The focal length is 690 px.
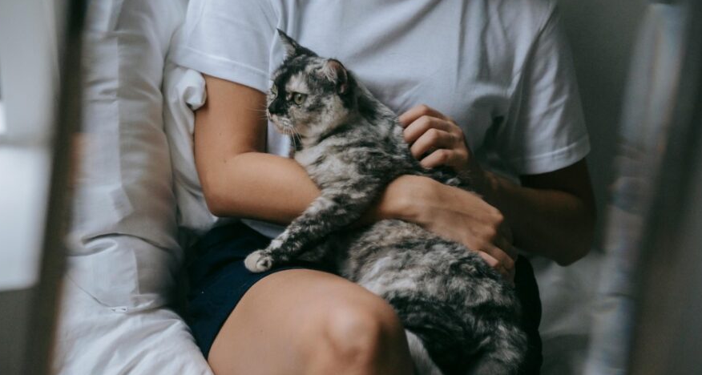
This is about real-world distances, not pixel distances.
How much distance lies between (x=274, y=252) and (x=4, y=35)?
63 centimetres

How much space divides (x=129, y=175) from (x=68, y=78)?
2.16ft

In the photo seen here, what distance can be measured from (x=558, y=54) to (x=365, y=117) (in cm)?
29

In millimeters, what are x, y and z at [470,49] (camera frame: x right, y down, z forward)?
(152, -177, 889)

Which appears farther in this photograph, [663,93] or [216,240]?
[216,240]

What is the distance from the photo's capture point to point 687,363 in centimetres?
103

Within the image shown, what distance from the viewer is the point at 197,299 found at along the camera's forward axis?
875mm

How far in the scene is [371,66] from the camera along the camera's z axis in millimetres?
882

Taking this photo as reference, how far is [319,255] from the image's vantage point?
0.85 meters

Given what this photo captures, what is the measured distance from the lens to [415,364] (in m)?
0.68

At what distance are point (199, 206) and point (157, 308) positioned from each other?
6.0 inches

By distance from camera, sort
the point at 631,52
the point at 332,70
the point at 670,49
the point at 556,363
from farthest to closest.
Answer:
the point at 631,52
the point at 556,363
the point at 332,70
the point at 670,49

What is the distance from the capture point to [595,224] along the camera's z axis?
1.08 metres

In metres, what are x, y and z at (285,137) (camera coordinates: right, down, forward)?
(-0.09, -0.07, 0.91)

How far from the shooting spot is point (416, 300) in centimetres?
75

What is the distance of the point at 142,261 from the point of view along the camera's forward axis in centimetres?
90

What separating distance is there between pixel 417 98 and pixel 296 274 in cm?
29

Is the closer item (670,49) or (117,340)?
(670,49)

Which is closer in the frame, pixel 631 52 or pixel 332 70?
pixel 332 70

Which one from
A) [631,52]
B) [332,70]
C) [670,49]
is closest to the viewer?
[670,49]

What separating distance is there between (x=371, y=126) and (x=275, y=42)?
0.16 meters

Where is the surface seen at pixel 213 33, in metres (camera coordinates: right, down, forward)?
(-0.17, -0.19, 0.84)

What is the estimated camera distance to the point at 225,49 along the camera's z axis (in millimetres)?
841
